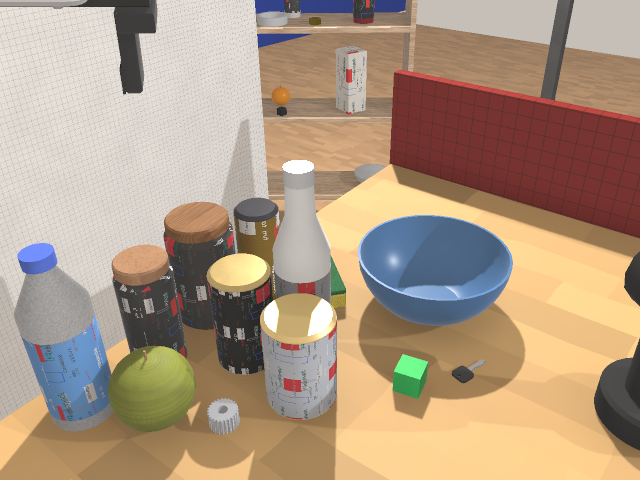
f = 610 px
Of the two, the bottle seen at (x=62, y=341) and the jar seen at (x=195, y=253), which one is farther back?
The jar.
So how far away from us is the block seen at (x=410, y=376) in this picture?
Around 24.8 in.
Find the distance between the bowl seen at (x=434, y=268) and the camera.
Around 32.1 in.
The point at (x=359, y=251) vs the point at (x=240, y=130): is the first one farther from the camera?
No.
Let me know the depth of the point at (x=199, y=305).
Around 28.0 in.
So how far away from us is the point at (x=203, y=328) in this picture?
Around 28.7 in.
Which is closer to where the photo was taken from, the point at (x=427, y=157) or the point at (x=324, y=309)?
The point at (x=324, y=309).
